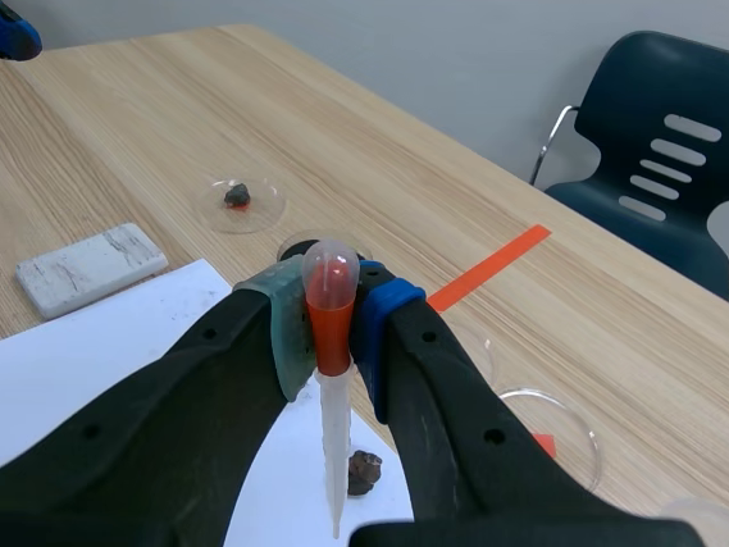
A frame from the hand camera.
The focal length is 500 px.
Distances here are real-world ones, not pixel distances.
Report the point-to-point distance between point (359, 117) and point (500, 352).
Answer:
About 16.2 inches apart.
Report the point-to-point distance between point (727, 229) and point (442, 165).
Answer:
About 36.9 inches apart.
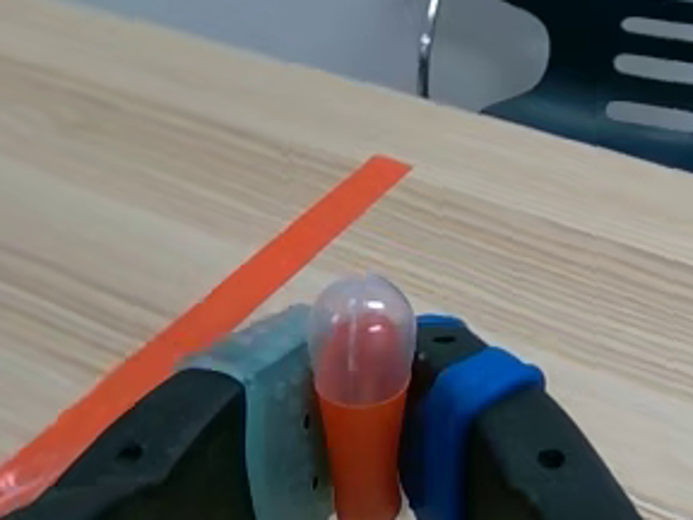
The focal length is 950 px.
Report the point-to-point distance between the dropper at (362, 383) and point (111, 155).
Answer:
About 13.9 inches apart.
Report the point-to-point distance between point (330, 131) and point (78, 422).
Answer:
About 8.0 inches apart.
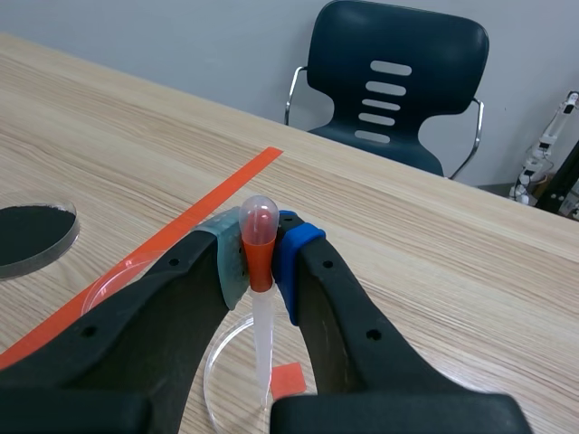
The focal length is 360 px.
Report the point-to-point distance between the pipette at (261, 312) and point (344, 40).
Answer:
About 36.6 inches apart.
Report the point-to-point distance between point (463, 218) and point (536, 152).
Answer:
About 53.1 inches apart.
